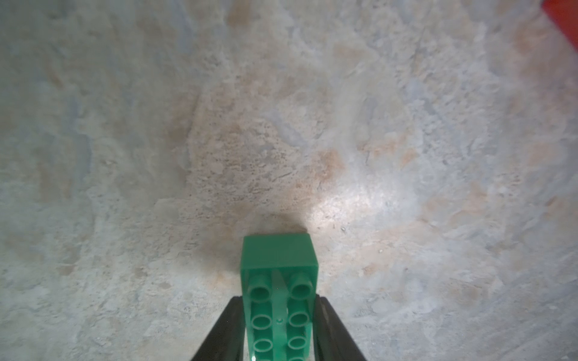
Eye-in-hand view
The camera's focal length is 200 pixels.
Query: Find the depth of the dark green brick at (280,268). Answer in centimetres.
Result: 7.8 cm
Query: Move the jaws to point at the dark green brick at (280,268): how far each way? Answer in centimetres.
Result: 0.0 cm to the left, 2.7 cm up
